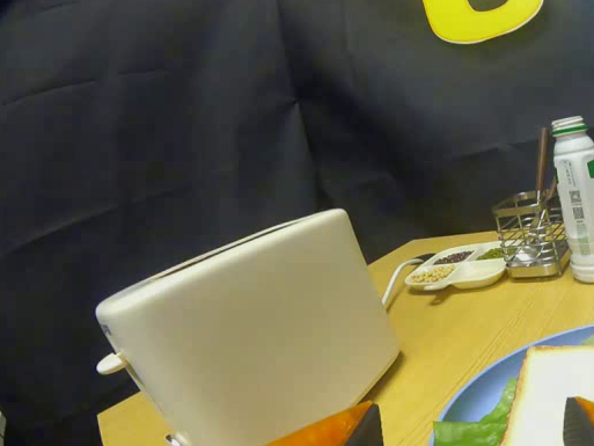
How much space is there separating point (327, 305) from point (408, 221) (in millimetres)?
645

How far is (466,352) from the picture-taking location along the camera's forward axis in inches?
11.50

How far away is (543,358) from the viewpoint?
15.8 centimetres

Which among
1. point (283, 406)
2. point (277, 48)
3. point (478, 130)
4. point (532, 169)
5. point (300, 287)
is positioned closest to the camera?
point (283, 406)

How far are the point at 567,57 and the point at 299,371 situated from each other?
2.340 ft

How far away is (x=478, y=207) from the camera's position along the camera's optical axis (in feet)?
2.341

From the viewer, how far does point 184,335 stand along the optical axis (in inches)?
8.11

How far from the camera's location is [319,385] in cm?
25.3

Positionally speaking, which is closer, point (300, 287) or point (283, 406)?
point (283, 406)

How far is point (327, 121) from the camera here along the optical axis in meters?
0.987

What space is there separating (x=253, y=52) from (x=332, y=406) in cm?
103.8

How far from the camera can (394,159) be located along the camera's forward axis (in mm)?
852

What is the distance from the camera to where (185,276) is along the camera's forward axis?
216mm

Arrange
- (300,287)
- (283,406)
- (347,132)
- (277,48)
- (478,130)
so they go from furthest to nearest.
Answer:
1. (277,48)
2. (347,132)
3. (478,130)
4. (300,287)
5. (283,406)

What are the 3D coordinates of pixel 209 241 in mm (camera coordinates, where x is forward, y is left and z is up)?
(891, 220, -45)

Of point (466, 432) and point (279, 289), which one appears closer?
point (466, 432)

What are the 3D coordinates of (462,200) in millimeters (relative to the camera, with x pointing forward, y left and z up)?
(740, -350, 57)

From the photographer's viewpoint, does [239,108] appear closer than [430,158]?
No

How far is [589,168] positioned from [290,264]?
302 mm

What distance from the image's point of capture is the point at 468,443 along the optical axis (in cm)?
13.6

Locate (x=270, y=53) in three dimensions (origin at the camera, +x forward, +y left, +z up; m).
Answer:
(1.015, 0.138, 0.560)

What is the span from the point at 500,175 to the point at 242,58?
2.612 ft

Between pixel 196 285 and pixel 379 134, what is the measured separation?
0.752 meters
